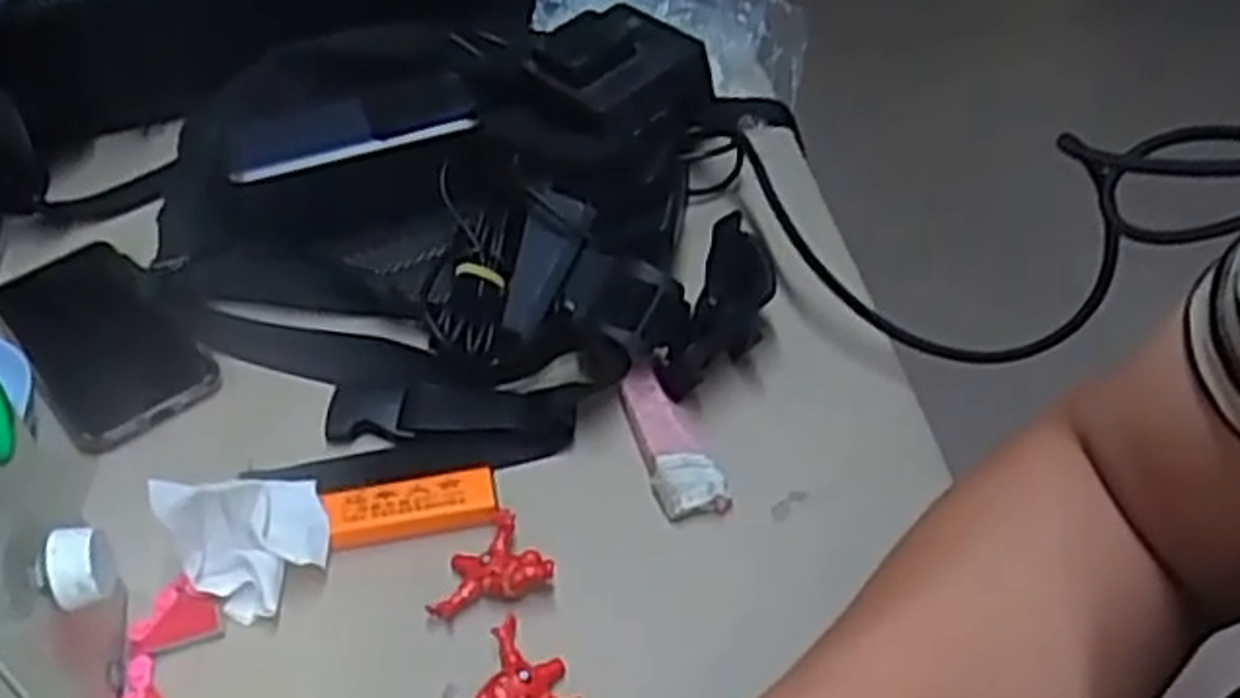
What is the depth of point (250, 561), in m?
0.41
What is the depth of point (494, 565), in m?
0.43
